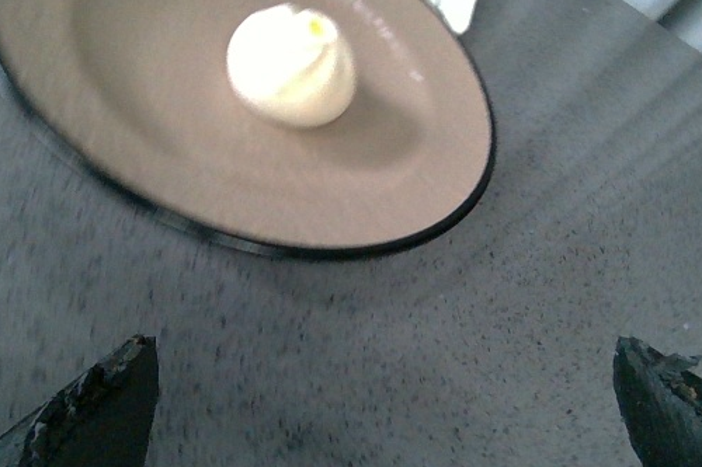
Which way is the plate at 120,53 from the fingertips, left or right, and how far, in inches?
3.8 inches to the left
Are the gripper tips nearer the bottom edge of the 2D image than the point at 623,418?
no
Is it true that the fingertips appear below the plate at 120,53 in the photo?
yes
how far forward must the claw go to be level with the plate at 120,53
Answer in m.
~0.161 meters
